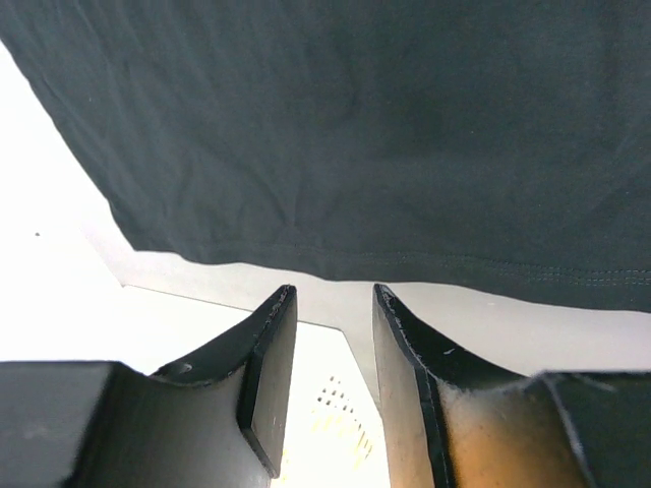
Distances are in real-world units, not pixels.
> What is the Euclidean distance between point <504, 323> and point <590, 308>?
5.0 cm
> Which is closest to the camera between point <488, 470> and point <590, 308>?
point <488, 470>
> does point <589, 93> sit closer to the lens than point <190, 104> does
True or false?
true
